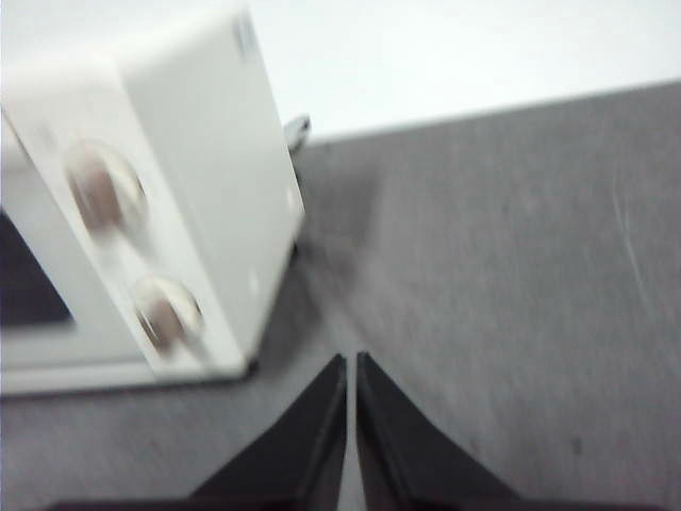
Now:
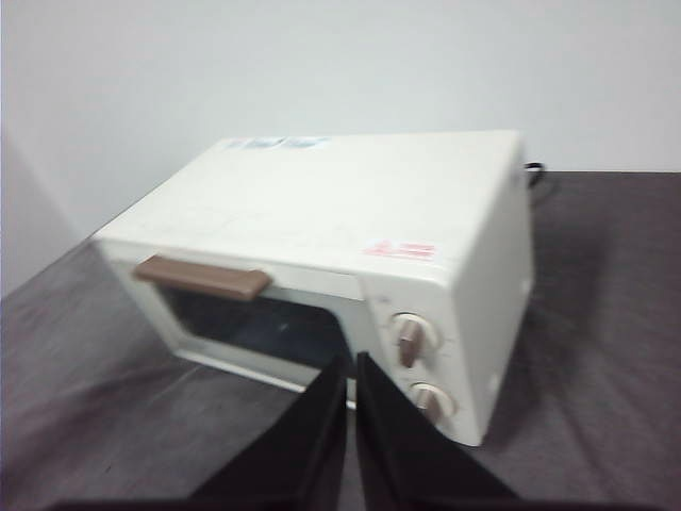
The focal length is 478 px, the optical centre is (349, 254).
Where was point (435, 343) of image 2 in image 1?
[135, 196]
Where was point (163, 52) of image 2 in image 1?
out of view
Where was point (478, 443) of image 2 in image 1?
[242, 360]
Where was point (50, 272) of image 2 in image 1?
out of view
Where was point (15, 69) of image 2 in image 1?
out of view
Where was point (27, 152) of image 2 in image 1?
out of view
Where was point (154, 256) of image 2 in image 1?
out of view
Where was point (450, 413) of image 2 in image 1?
[196, 324]
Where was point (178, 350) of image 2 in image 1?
out of view
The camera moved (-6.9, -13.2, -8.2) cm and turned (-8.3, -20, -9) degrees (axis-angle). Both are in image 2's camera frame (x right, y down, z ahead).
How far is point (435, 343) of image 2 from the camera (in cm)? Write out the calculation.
Same point in image 1: (135, 196)
Lens distortion: small
Without the rotation = (135, 196) rotated by (8.3, 20, 9) degrees = (327, 113)
Disparity in y = 113 - 343 = -230 px
Pixels from centre = 113 - 254 = -141 px
Depth = (focal length × move down - pixels from centre × move ahead) / disparity = (478 × (-13.2) - (-141) × (-8.2)) / (-230) = (-6309.6 - 1156.2) / (-230) = -7465.8 / (-230) = 32.5 cm
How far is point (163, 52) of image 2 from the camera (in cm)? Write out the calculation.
Same point in image 1: out of view, so can't triangulate
Depth ≈ 87.9 cm
